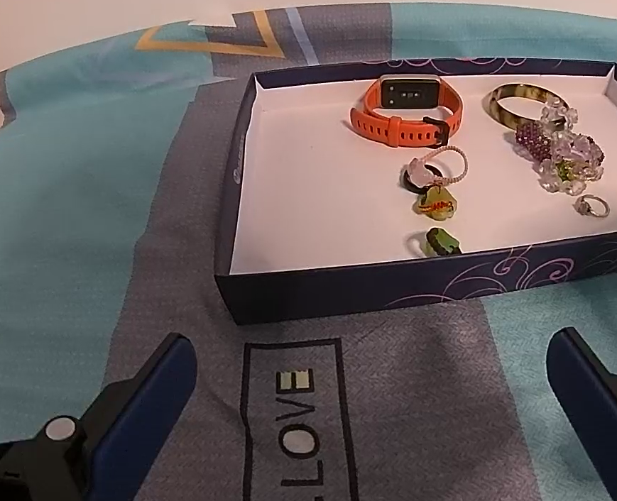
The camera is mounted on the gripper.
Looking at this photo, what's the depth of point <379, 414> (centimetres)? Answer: 15.3 centimetres.
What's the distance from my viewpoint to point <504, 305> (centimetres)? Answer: 17.7 centimetres.
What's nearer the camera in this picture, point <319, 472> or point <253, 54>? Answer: Point <319, 472>.
